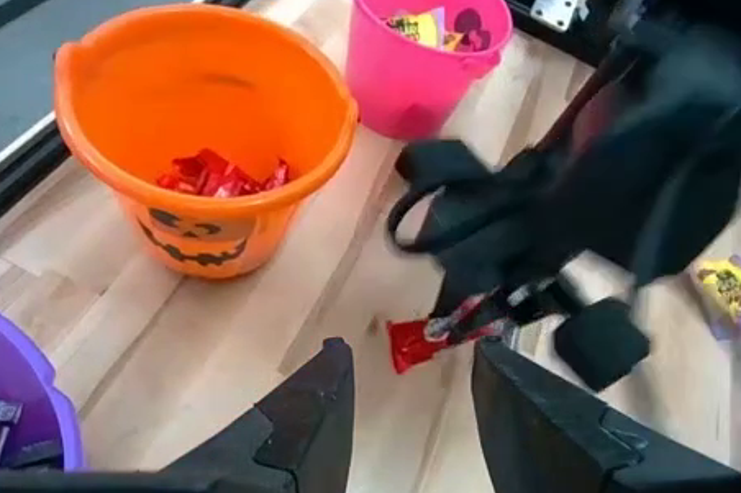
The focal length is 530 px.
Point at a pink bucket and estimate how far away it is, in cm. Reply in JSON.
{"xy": [412, 81], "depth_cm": 44.8}
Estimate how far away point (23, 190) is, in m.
0.388
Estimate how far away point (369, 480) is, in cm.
35.0
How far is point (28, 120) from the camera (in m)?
1.411
